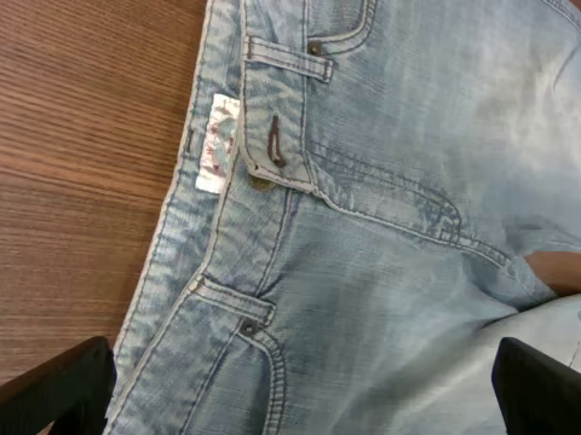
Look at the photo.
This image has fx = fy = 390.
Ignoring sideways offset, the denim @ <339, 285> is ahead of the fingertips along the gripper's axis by 146 mm.
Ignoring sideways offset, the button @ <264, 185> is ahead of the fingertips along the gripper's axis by 141 mm.
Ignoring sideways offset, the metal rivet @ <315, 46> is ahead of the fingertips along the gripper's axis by 182 mm.
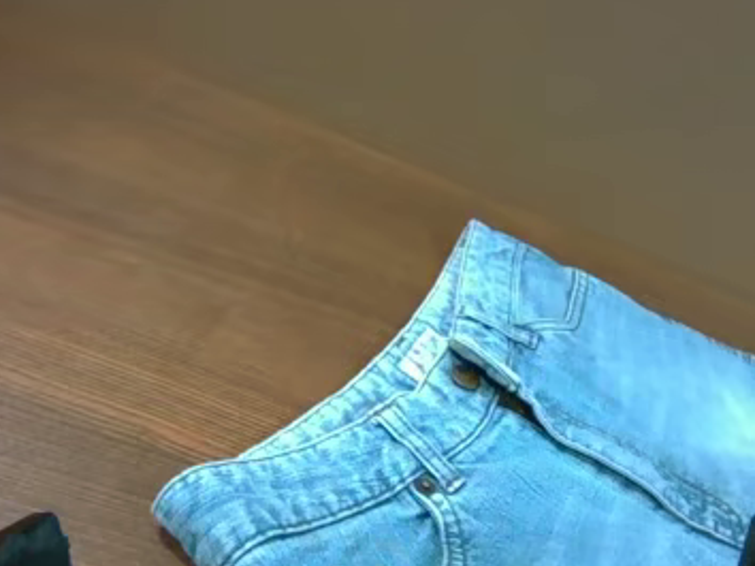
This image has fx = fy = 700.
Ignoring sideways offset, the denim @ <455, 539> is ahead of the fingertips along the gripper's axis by 147 mm.
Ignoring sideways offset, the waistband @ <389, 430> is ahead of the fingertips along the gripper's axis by 195 mm.
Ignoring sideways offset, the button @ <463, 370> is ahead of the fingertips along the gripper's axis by 243 mm.
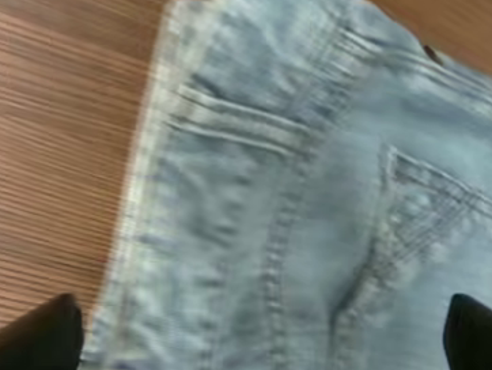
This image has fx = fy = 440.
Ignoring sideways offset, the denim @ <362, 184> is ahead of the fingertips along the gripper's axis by 122 mm.
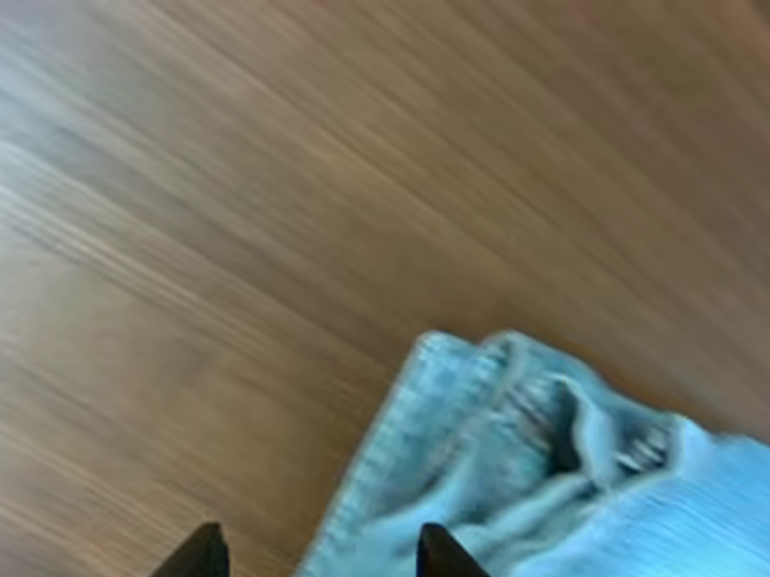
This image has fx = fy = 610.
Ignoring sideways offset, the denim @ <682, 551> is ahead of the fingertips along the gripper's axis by 141 mm.
